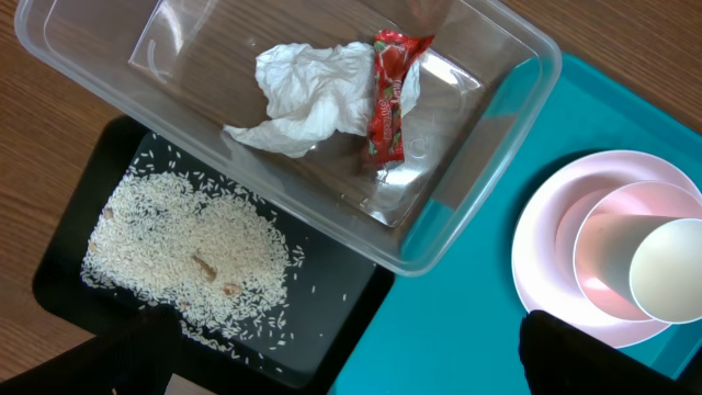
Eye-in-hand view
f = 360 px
<question>For this image, is the point at (676, 266) less than 11 centimeters away from the camera? Reply YES or NO.</question>
<answer>NO</answer>
<question>What's the camera's distance to the point at (71, 259)? Roughly is fine. Use a full sentence.</question>
<answer>The estimated depth of the point at (71, 259) from the camera is 32 centimeters.</answer>
<question>How far into the scene is the point at (171, 170), counting from the camera? Roughly is fine. Use a full sentence.</question>
<answer>The point at (171, 170) has a depth from the camera of 32 centimeters.</answer>
<question>How far off is the point at (375, 238) from whoever took this picture? Roughly is fine. Use a full sentence.</question>
<answer>Judging by eye, the point at (375, 238) is 28 centimeters from the camera.</answer>
<question>What distance separates the point at (55, 343) from the camera? Roughly is fine. Use a full sentence.</question>
<answer>The point at (55, 343) is at a depth of 35 centimeters.</answer>
<question>What depth does the camera see the point at (610, 170) at? Roughly is fine. Use a full sentence.</question>
<answer>Relative to the camera, the point at (610, 170) sits at a depth of 32 centimeters.</answer>
<question>What depth would a depth sensor at the camera report for the point at (76, 119)? Roughly is fine. Use a full sentence.</question>
<answer>In camera coordinates, the point at (76, 119) has a depth of 32 centimeters.</answer>
<question>How much distance lies between the point at (55, 343) and the point at (171, 170), point to point? Roughly is fine. Use a full sentence.</question>
<answer>Measured in 3D, the distance from the point at (55, 343) to the point at (171, 170) is 21 centimeters.</answer>
